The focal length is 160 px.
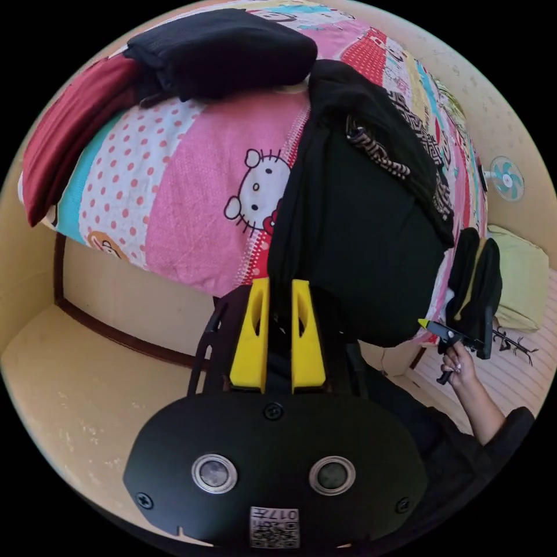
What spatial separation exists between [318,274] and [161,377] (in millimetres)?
1054

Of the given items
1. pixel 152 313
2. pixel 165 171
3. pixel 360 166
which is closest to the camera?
pixel 165 171

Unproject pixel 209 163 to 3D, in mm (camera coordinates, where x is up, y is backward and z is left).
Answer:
(127, -135, 75)

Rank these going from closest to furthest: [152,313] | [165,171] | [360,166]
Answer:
1. [165,171]
2. [360,166]
3. [152,313]

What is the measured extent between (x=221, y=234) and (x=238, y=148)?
9.9cm

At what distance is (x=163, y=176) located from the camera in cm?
12.4

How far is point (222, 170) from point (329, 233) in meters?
0.145

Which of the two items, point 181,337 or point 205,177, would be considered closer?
point 205,177

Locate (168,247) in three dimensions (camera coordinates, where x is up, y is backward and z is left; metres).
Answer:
(0.042, -0.157, 0.127)

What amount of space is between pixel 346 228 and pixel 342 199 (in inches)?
1.52

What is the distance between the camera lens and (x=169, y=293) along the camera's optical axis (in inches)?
31.27

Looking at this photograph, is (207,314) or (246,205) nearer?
(246,205)

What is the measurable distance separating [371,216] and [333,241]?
7.3 centimetres

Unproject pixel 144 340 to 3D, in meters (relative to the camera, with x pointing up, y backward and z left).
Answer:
(-0.367, -0.821, 0.905)

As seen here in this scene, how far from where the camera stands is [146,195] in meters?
0.126

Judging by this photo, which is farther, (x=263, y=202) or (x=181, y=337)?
(x=181, y=337)

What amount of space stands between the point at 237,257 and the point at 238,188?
0.247 ft

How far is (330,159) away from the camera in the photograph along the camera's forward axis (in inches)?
6.67

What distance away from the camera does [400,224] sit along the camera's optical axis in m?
0.219

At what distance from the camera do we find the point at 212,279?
190 millimetres

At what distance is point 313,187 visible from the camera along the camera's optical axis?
0.550 feet

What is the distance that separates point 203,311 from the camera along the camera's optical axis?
86.6 cm

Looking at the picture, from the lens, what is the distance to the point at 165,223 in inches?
5.66
